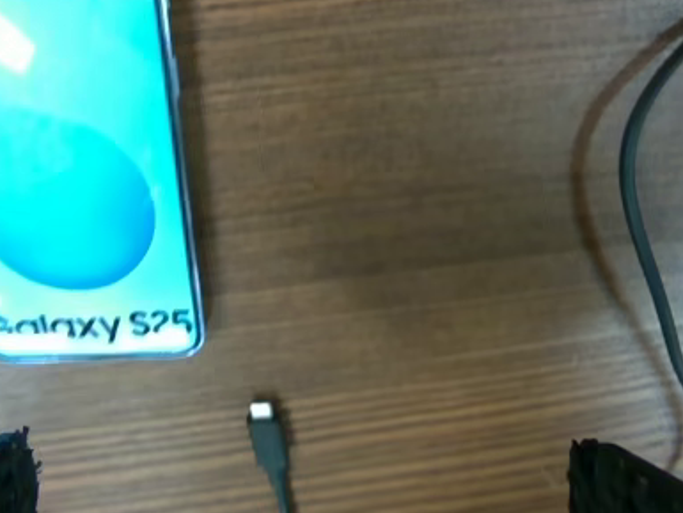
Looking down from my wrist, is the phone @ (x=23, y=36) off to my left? Yes
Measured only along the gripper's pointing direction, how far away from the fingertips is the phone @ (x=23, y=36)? About 7.7 cm
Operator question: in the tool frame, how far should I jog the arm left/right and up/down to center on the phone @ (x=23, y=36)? Left by 6.9 cm; up by 6.1 cm
